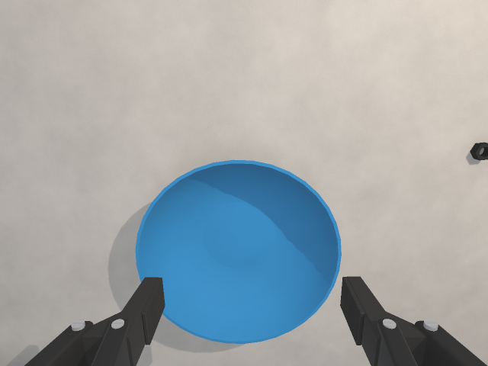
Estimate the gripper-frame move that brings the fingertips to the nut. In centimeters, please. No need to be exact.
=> That's 22 centimeters right, 4 centimeters up and 18 centimeters forward.
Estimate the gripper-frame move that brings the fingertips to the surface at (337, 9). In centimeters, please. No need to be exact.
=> That's 8 centimeters right, 16 centimeters up and 18 centimeters forward.
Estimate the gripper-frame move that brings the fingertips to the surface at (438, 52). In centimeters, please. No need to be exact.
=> That's 17 centimeters right, 13 centimeters up and 19 centimeters forward.
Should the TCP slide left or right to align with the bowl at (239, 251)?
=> I'm going with left.
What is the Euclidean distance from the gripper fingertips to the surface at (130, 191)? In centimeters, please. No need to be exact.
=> I'd put it at 22 centimeters.
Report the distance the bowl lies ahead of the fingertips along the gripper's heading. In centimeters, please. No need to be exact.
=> 18 centimeters.
